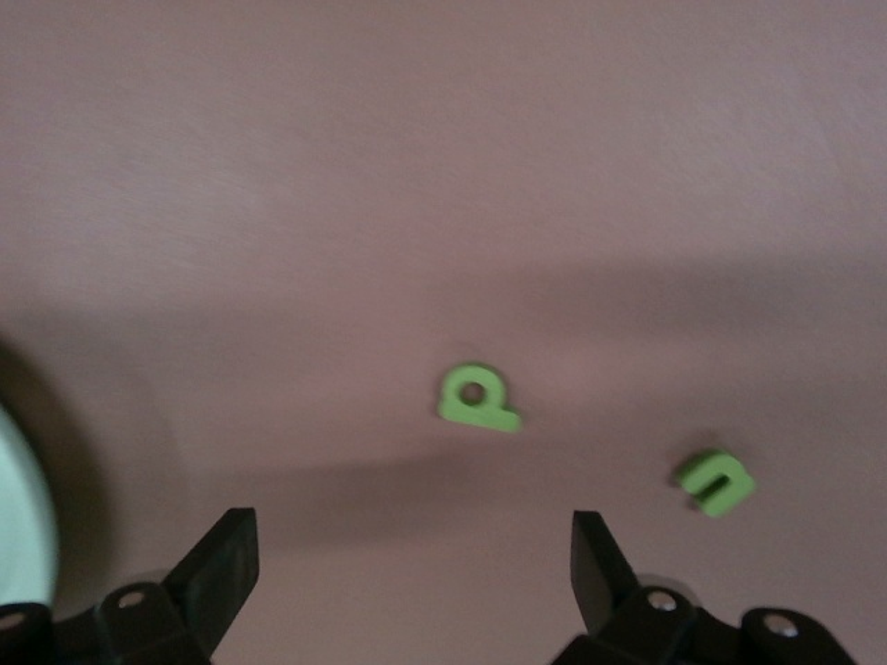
- What is the Euclidean distance from the gripper fingertips to the green plate at (21, 514)?
- 6.1 inches
